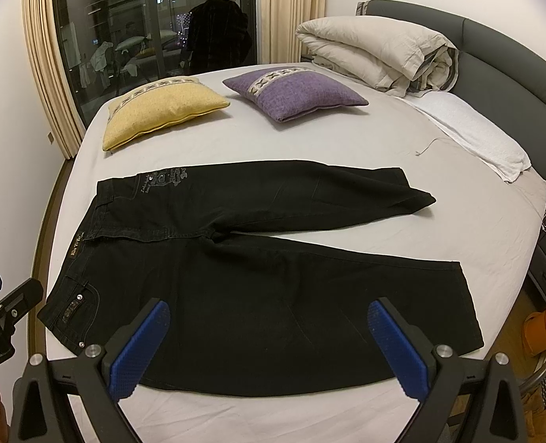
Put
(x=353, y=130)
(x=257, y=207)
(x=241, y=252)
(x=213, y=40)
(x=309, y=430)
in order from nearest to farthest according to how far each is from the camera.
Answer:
(x=309, y=430)
(x=241, y=252)
(x=257, y=207)
(x=353, y=130)
(x=213, y=40)

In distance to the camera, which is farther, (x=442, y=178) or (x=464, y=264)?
(x=442, y=178)

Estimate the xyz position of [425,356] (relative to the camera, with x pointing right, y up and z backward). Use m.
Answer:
(0.052, -0.044, -0.060)

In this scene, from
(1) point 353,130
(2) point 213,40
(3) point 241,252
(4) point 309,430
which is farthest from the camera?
(2) point 213,40

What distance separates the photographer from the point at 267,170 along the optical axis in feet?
1.714

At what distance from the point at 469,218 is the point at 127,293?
736 mm

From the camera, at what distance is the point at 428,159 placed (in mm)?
628

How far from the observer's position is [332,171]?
19.84 inches

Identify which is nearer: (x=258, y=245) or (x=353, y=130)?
(x=258, y=245)

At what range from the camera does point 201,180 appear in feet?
1.640

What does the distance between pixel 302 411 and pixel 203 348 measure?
0.488ft

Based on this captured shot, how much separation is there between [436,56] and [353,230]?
1.232 metres

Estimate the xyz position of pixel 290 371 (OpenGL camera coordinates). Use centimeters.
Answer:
(2.2, -18.4, -25.8)

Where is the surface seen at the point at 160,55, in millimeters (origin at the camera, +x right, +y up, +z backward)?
(-993, 1506, -1641)

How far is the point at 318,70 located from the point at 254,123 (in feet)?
3.269

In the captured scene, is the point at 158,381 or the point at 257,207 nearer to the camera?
the point at 158,381

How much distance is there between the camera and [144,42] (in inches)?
81.46

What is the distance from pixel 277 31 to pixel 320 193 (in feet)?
7.063

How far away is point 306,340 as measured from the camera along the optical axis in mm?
287

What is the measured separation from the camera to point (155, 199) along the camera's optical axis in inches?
18.15

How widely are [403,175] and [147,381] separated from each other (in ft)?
2.122

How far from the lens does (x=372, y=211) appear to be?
45.0 cm

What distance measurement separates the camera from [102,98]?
2.186 meters
